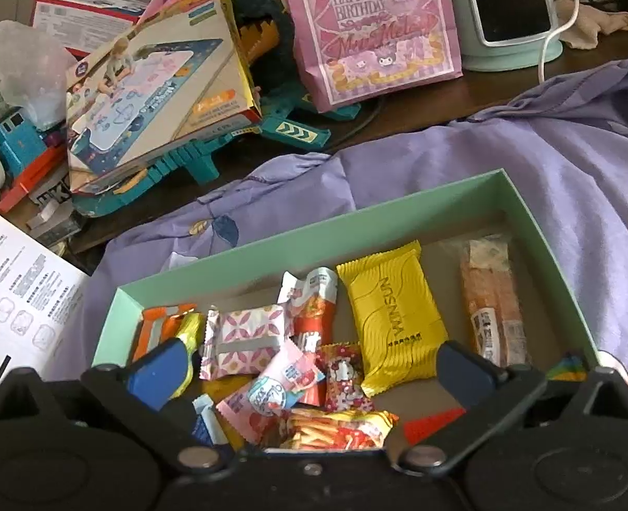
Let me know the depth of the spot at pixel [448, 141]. about 15.7 in
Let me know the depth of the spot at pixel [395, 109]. about 18.5 in
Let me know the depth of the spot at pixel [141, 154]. about 18.6 in
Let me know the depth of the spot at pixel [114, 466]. about 1.9 in
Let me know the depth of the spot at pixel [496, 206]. about 11.3 in
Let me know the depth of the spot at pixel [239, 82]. about 17.4 in
